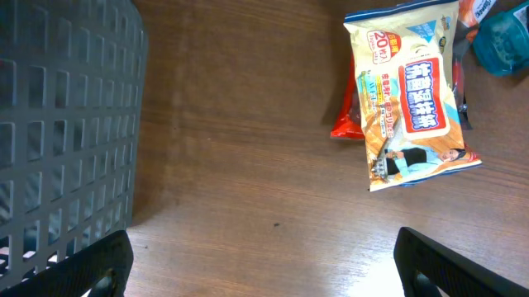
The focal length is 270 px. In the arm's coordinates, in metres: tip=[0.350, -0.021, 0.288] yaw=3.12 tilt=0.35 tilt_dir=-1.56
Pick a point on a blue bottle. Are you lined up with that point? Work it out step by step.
Blue bottle: at (502, 38)
Going straight down, the gripper lands at: (267, 150)
Error right in the picture ≈ 0.297 m
Error up in the picture ≈ 0.152 m
Picture right, in the arm's axes = (cos(yaw), sin(yaw)) = (cos(3.12), sin(3.12)) = (-1.000, 0.022)
Picture up, in the arm's axes = (-sin(yaw), cos(yaw)) = (-0.022, -1.000)
Move = error right × picture right + error up × picture up = 0.297 × (-1.000, 0.022) + 0.152 × (-0.022, -1.000) = (-0.300, -0.145) m
Target = tip + move = (0.350, -0.021) + (-0.300, -0.145) = (0.050, -0.166) m
Length of the move = √((-0.300)² + (-0.145)²) = 0.333 m
Lined up (within 0.02 m)? 0.333 ≥ 0.02, so no
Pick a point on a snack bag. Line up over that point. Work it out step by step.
Snack bag: at (417, 151)
Going straight down, the gripper lands at: (267, 150)
Error right in the picture ≈ 0.174 m
Error up in the picture ≈ 0.011 m
Picture right, in the arm's axes = (cos(yaw), sin(yaw)) = (cos(3.12), sin(3.12)) = (-1.000, 0.022)
Picture up, in the arm's axes = (-sin(yaw), cos(yaw)) = (-0.022, -1.000)
Move = error right × picture right + error up × picture up = 0.174 × (-1.000, 0.022) + 0.011 × (-0.022, -1.000) = (-0.174, -0.007) m
Target = tip + move = (0.350, -0.021) + (-0.174, -0.007) = (0.176, -0.028) m
Length of the move = √((-0.174)² + (-0.007)²) = 0.174 m
Lined up to begin with (within 0.02 m)? 0.174 ≥ 0.02, so no
